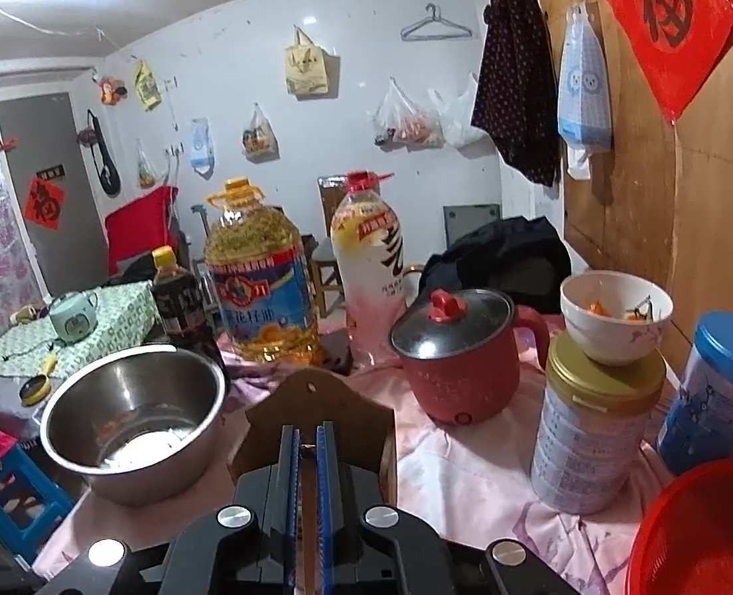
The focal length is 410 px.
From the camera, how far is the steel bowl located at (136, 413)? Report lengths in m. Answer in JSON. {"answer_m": 0.559}
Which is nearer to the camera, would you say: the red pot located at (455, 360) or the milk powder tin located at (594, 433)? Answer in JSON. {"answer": "milk powder tin"}
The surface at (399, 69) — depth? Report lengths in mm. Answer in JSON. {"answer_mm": 2209}
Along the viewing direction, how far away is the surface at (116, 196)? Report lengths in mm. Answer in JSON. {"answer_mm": 2714}
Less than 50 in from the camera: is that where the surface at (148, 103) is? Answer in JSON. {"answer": false}
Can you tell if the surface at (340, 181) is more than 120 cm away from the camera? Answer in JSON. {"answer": true}
